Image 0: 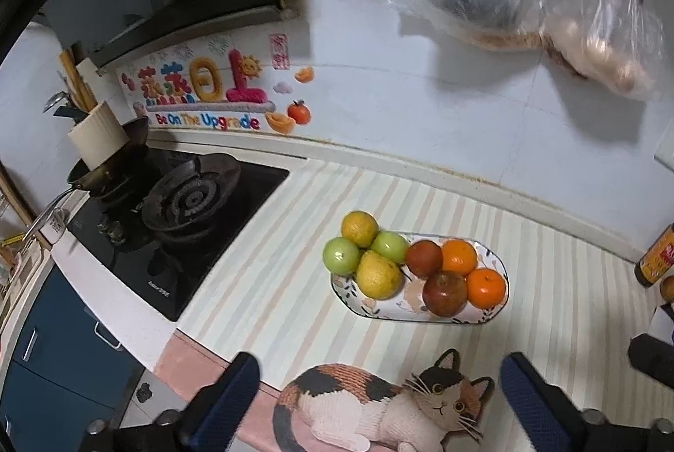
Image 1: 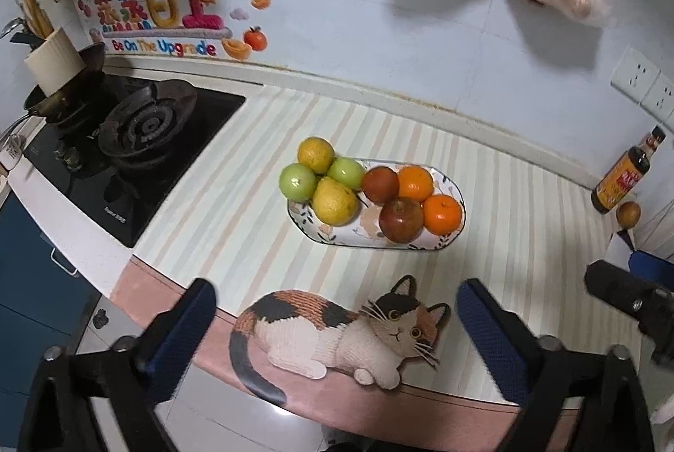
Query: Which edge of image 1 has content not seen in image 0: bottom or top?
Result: bottom
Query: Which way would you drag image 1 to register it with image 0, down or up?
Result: down
